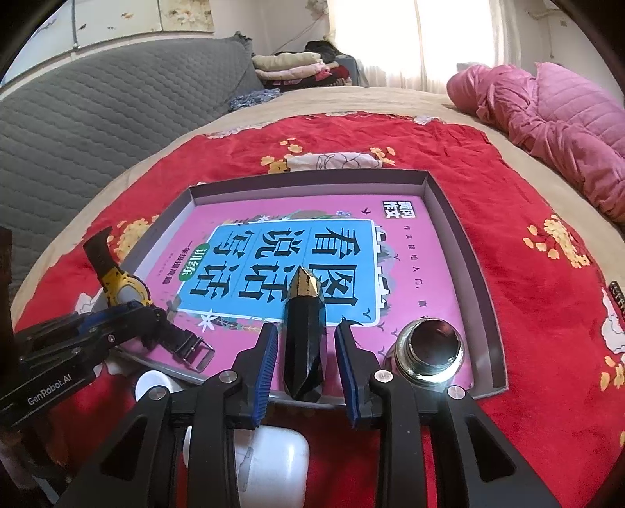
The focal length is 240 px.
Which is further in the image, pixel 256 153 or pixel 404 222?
pixel 256 153

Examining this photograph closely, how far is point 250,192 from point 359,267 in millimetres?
171

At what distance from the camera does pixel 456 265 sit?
0.513 ft

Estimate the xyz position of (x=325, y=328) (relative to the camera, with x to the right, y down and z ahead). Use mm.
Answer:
(10, 35, 136)

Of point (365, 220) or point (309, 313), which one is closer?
point (309, 313)

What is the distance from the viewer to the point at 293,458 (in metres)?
0.095

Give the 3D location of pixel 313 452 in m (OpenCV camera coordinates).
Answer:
(0.002, 0.102, 0.104)

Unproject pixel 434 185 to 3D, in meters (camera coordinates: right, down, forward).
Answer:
(0.125, -0.082, 0.206)

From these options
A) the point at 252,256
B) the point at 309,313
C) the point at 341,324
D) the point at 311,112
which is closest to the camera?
the point at 341,324

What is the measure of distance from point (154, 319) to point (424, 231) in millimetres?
235

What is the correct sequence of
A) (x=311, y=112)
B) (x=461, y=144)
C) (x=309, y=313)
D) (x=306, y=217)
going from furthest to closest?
1. (x=311, y=112)
2. (x=461, y=144)
3. (x=306, y=217)
4. (x=309, y=313)

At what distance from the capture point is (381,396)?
0.070 metres

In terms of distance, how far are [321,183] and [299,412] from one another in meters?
0.224

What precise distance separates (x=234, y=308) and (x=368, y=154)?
0.946 ft

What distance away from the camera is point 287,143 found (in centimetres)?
38.2

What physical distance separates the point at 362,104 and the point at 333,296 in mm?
882

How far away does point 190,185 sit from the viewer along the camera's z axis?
0.341 meters

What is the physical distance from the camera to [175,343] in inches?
5.79

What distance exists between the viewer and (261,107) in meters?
0.923

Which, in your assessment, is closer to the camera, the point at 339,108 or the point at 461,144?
the point at 461,144

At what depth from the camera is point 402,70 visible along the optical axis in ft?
5.748

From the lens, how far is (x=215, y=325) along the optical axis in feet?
0.532

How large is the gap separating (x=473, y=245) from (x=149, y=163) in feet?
2.700
